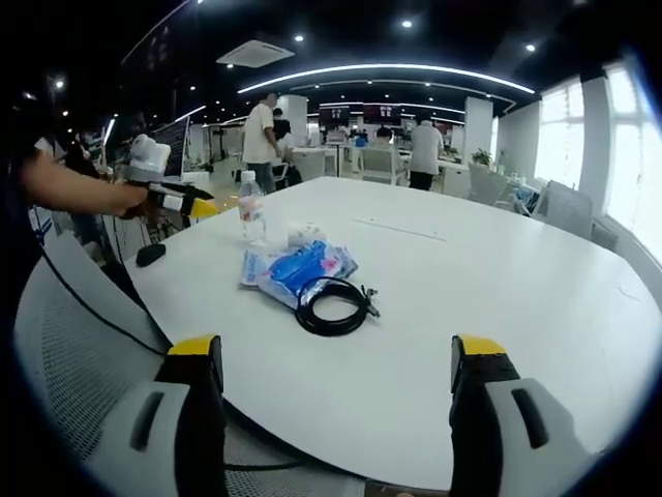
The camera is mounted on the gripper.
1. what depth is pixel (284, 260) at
Roughly 38.2 centimetres from the viewpoint.
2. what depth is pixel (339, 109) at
Roughly 333.3 centimetres from the viewpoint.
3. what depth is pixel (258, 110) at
Roughly 204.8 centimetres from the viewpoint.
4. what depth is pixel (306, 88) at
Roughly 500.1 centimetres from the viewpoint.
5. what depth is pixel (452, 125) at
Roughly 468.5 centimetres from the viewpoint.
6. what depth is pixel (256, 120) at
Roughly 207.8 centimetres from the viewpoint.
